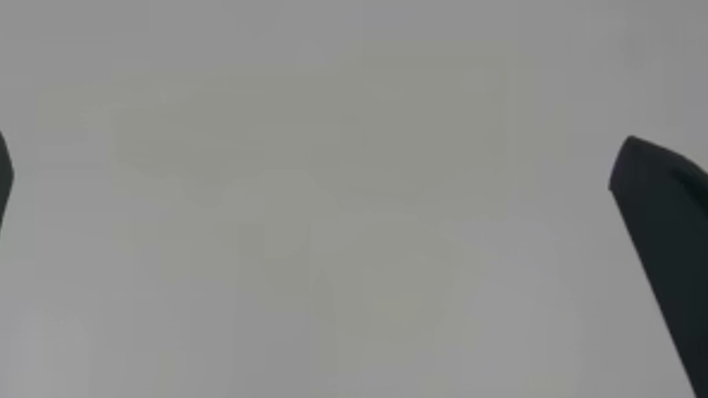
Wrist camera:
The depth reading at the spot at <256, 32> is 41 centimeters.
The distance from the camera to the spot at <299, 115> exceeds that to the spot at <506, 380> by 9 centimeters.
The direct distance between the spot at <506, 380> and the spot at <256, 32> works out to 23 centimeters.
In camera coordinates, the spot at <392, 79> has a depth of 39 centimeters.
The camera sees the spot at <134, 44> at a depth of 39 centimeters.
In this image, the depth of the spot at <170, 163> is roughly 33 centimeters.
